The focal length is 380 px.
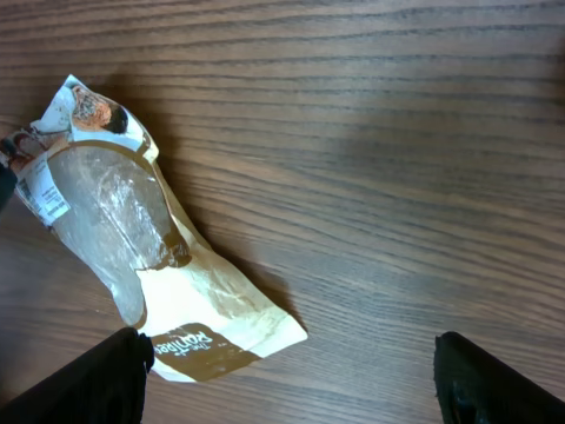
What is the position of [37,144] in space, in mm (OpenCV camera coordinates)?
(-152, -42, 242)

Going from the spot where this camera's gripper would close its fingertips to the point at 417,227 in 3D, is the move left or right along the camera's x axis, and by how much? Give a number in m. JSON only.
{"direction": "right", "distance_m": 0.072}

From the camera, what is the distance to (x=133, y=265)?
9.54 inches

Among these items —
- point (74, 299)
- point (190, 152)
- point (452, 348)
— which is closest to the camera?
point (452, 348)

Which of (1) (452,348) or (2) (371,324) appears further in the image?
(2) (371,324)

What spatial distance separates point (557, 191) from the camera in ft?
0.593

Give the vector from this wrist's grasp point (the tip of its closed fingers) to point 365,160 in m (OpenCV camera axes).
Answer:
(0.041, -0.062, 0.112)

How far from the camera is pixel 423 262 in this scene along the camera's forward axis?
8.61 inches

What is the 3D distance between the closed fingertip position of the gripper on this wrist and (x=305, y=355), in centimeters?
19.5

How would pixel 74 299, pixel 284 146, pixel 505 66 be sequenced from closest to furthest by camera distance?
pixel 505 66
pixel 284 146
pixel 74 299

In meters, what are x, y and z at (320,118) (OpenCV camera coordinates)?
(0.021, -0.051, 0.207)

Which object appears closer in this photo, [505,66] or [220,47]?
[505,66]

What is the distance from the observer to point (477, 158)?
187mm

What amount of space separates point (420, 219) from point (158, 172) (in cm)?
15.6

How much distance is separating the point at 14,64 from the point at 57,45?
0.042 metres

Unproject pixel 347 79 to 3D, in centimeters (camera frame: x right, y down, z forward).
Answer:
(3.4, -6.8, 19.4)

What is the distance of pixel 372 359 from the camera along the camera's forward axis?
0.258m

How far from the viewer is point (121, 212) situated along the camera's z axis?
0.232 meters

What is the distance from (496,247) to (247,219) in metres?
0.146

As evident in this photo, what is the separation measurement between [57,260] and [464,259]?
0.317 metres

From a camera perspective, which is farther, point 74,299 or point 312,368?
point 74,299

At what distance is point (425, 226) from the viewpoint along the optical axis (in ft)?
0.688

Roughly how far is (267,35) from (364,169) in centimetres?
8.7

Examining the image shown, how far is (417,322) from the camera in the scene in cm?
23.5

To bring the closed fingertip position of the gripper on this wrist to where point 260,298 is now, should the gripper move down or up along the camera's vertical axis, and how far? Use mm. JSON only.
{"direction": "down", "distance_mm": 24}

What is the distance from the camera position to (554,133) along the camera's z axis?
0.172 metres

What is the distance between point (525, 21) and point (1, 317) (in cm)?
49.3
